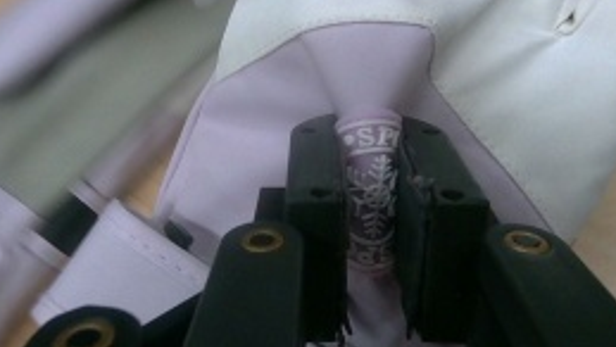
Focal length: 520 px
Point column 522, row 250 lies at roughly 6.4 centimetres from the camera.
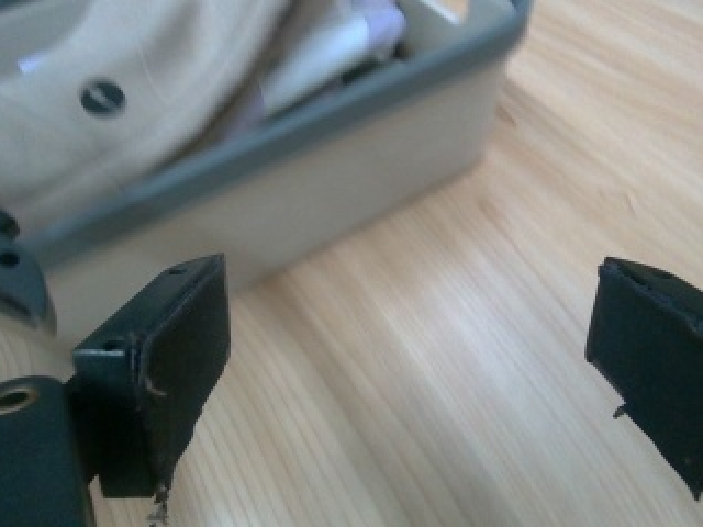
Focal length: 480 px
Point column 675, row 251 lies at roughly 22.0 centimetres from the camera.
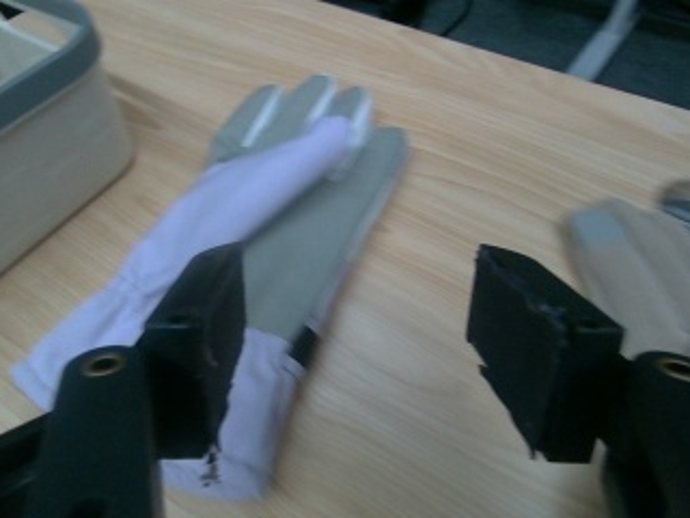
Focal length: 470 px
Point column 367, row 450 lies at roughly 19.5 centimetres from the camera.
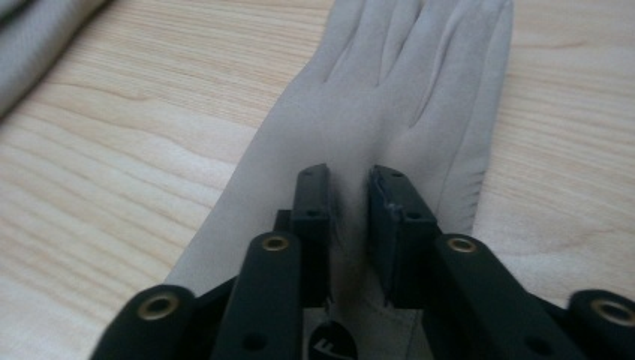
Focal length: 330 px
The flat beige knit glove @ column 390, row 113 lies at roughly 12.0 centimetres from the camera.
